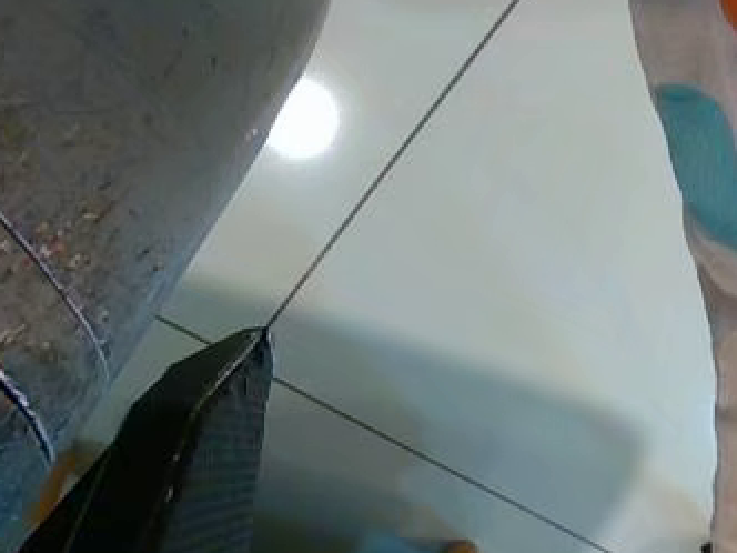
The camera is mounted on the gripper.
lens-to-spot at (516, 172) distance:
67.5 cm
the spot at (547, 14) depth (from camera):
61.1 cm
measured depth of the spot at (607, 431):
80.8 cm
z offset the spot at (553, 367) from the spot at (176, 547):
69.2 cm
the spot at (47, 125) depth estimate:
10.5 cm
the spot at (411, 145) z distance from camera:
67.0 cm
